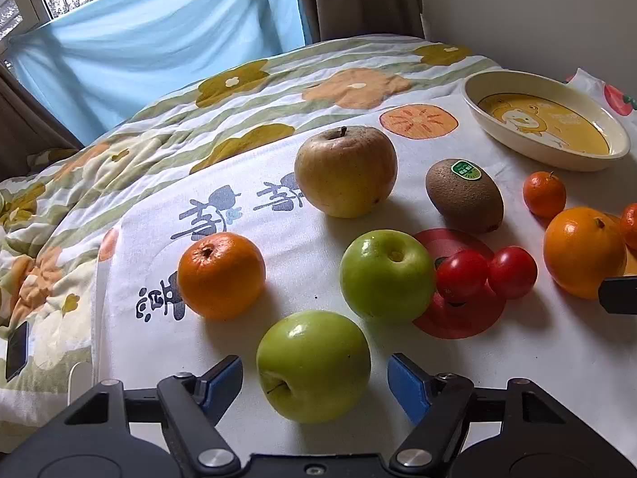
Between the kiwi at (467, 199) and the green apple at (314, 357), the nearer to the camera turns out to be the green apple.
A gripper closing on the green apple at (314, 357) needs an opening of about 2in.
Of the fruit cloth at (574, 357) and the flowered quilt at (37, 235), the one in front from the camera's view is the fruit cloth.
